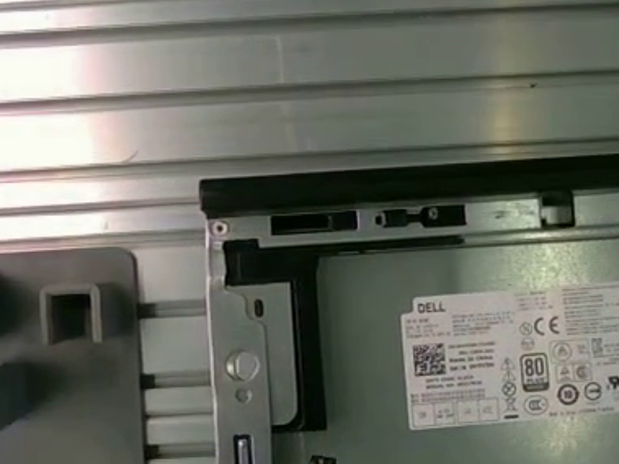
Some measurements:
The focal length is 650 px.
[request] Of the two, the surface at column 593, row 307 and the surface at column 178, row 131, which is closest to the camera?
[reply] the surface at column 593, row 307
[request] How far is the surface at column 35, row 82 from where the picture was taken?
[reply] 36.0 centimeters
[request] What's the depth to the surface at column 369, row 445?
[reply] 20.7 centimeters
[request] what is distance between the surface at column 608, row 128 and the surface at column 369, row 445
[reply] 26.7 centimeters
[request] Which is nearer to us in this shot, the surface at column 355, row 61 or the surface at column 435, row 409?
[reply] the surface at column 435, row 409
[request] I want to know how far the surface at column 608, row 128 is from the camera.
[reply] 38.6 centimeters
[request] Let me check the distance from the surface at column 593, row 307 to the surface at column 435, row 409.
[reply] 6.1 centimeters
